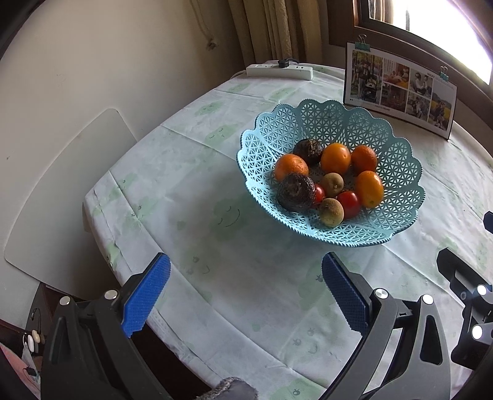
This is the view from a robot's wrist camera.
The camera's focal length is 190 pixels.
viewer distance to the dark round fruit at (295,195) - 7 inches
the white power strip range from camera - 17 inches
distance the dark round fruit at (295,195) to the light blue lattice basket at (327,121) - 6 inches
